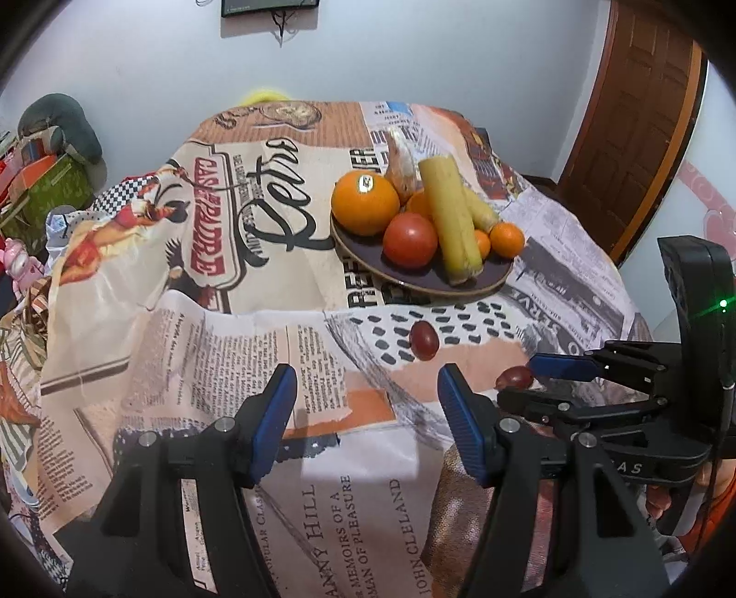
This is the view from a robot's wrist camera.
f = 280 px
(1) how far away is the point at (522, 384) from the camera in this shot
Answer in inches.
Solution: approximately 6.7 inches
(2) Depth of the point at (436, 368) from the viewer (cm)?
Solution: approximately 19.1 centimetres
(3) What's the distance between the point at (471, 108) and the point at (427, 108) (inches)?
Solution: approximately 42.0 inches
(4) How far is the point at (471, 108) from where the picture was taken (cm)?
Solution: approximately 127.4 centimetres
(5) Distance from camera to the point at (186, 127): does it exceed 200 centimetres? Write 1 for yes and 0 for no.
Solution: 0
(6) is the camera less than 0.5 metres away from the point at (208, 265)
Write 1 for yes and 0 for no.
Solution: 1
